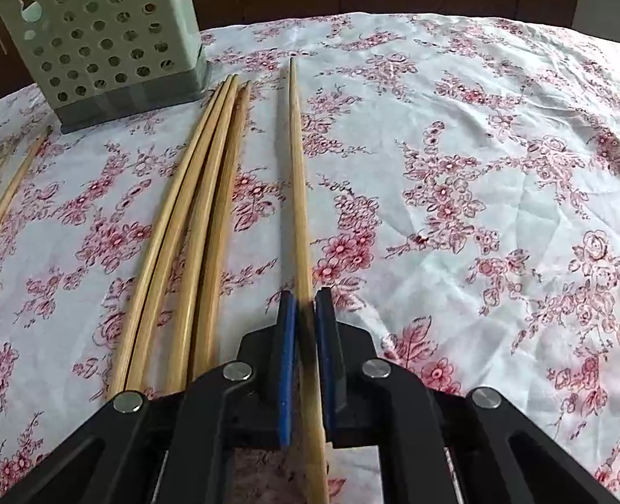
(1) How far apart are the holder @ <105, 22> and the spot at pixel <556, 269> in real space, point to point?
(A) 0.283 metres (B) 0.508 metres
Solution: A
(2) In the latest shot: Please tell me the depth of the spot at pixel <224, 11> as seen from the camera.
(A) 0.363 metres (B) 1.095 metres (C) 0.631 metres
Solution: B
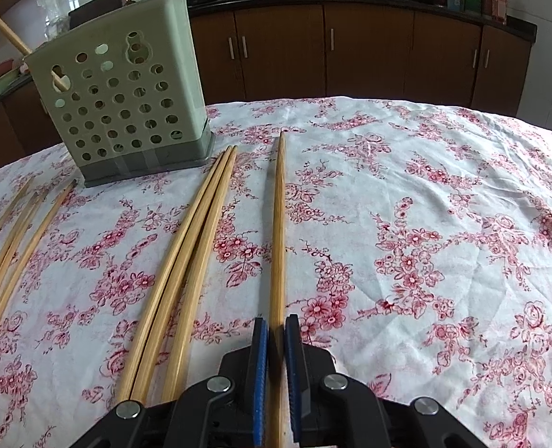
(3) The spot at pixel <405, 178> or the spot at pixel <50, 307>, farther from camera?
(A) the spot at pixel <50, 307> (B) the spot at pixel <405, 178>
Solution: B
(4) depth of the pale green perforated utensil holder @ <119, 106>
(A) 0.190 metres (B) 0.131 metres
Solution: A
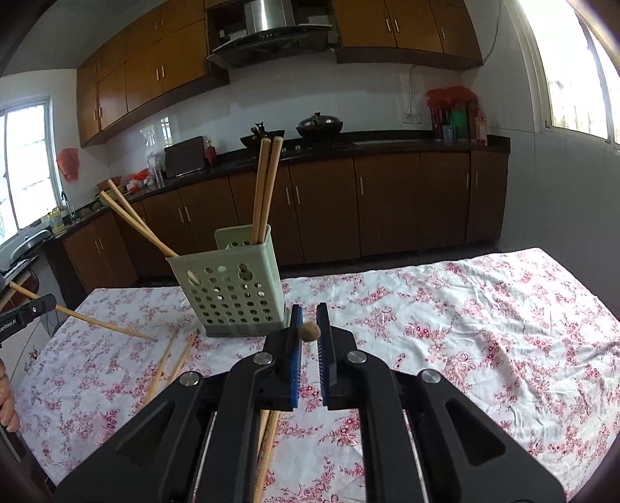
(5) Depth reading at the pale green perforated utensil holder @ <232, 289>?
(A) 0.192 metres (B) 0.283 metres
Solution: B
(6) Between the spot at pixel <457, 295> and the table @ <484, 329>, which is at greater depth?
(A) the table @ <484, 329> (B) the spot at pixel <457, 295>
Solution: B
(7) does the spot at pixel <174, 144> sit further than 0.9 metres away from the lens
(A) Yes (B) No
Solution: A
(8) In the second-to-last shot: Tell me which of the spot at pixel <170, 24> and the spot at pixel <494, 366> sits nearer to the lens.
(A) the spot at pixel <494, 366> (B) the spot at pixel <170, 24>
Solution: A
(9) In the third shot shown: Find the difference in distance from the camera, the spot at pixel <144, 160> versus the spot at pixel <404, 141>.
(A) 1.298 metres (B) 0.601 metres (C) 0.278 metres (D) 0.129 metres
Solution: C
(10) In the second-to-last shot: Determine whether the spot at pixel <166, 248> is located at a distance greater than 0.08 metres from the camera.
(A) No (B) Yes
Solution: B
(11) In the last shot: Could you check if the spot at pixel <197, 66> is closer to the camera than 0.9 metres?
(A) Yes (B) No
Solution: B
